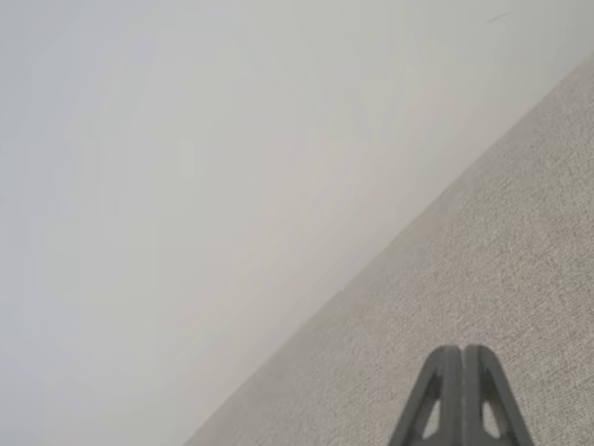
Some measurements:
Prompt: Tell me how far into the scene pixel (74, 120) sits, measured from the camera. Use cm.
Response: 66.5 centimeters

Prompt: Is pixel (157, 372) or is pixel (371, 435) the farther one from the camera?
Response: Pixel (157, 372)

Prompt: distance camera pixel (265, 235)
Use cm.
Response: 72.3 centimeters

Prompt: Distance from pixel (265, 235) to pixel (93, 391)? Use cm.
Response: 39.7 centimeters

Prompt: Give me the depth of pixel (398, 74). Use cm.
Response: 58.9 centimeters

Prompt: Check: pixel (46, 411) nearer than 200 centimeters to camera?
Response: Yes

